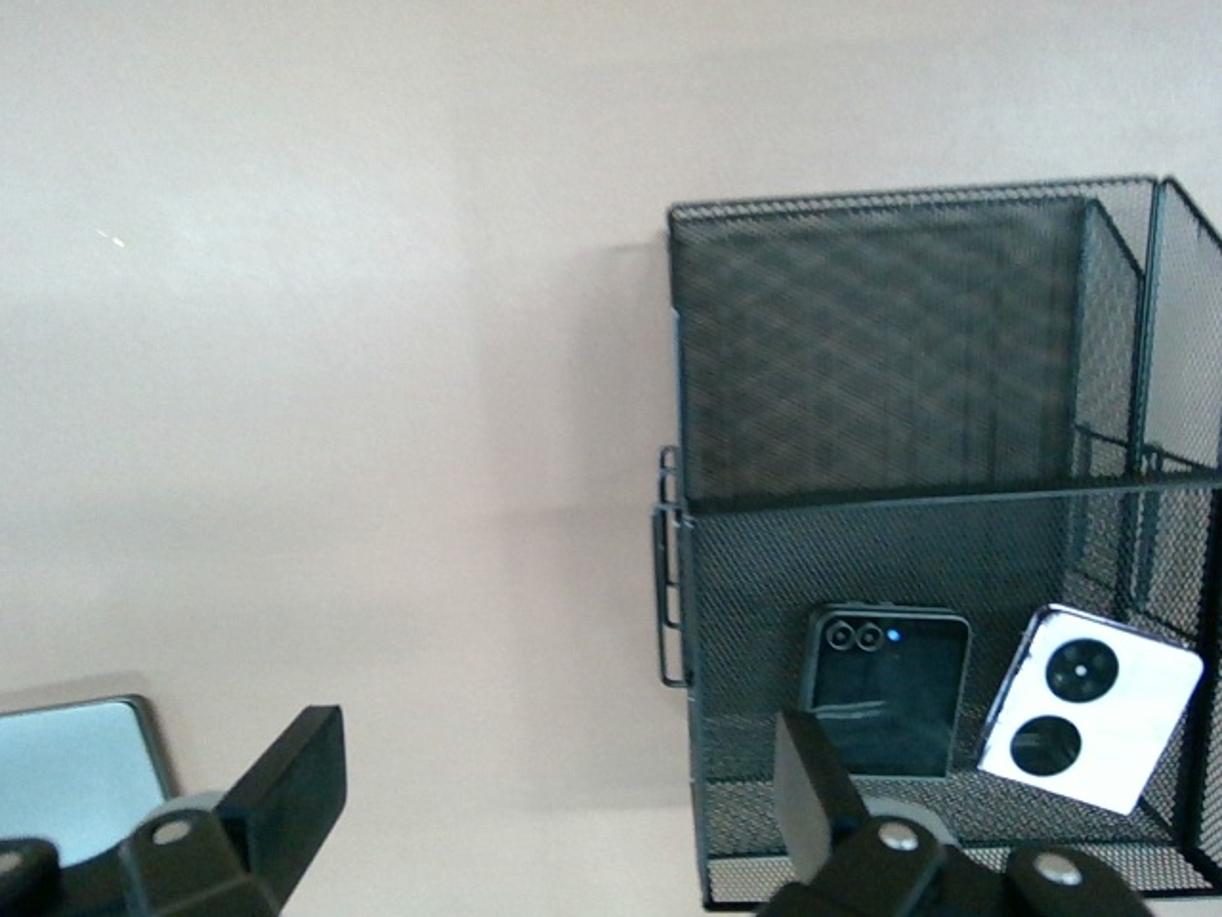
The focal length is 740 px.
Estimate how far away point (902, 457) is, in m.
0.456
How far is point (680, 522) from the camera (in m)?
0.323
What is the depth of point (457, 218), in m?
0.436
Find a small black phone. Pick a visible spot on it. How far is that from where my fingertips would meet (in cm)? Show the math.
Where the fingertips would meet: pixel (566, 730), depth ≈ 16.4 cm
Small black phone: pixel (884, 667), depth ≈ 36.9 cm
Ahead = object depth − fingertip depth = 36.9 − 16.4 = 20.5 cm
Right of the fingertips ≈ 14.6 cm
Down from the fingertips ≈ 4.4 cm
Distance = √(ahead² + right² + down²) = √(20.5² + 14.6² + 4.4²) = 25.5 cm
